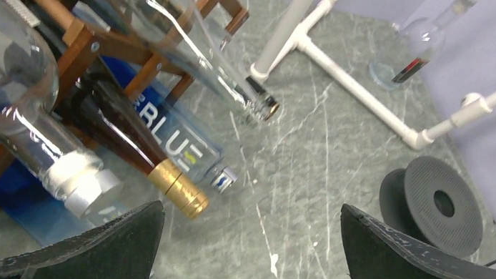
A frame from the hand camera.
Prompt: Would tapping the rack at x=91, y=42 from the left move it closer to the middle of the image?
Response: yes

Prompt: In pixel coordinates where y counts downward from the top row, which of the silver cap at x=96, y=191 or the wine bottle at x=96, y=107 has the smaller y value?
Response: the wine bottle

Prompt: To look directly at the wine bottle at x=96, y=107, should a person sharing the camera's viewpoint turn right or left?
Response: left

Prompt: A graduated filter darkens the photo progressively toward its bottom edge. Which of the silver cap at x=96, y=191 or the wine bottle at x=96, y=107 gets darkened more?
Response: the silver cap

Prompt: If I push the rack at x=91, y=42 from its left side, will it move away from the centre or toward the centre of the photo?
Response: toward the centre

